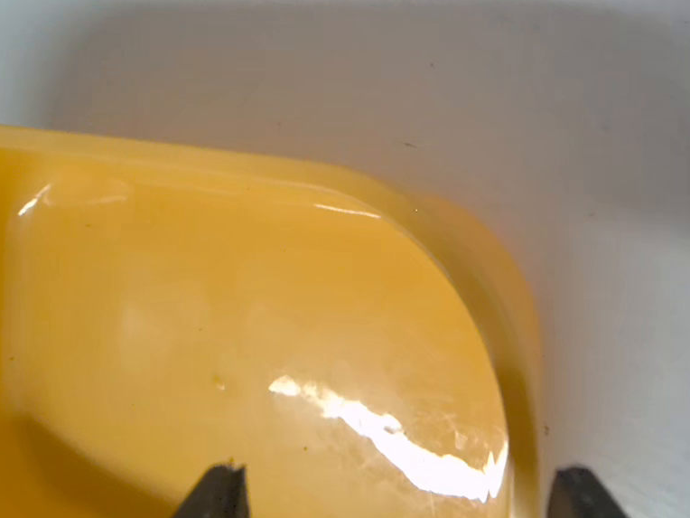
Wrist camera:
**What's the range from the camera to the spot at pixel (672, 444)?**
0.161 meters

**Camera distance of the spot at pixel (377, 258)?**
0.191 meters

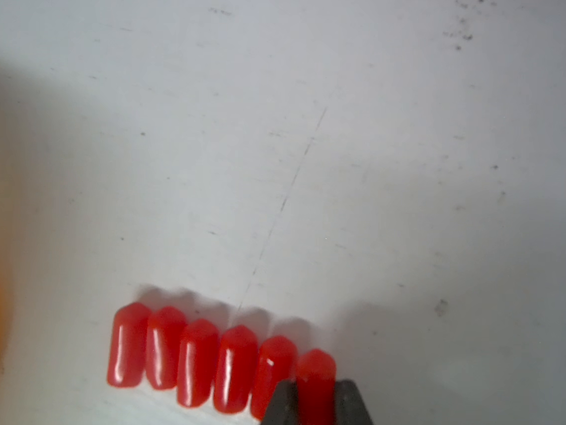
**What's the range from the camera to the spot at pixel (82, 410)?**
0.127 meters

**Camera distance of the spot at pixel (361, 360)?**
0.105 meters

